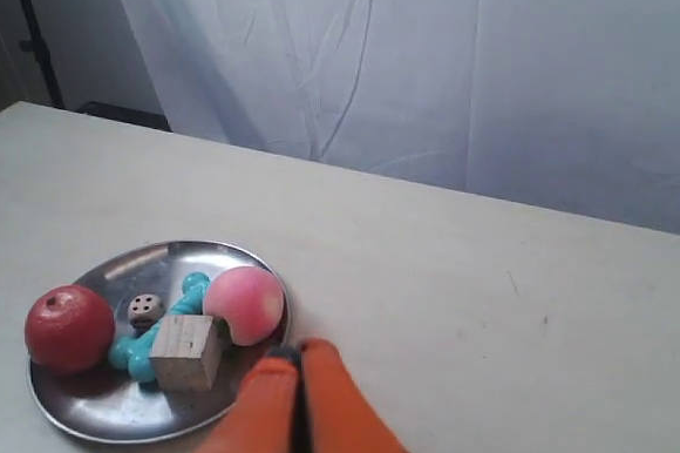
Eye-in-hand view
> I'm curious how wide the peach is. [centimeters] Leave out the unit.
7.4
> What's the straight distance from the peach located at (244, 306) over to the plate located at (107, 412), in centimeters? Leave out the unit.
15.5
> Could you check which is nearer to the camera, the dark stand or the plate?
plate
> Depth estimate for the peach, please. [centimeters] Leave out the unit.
53.5
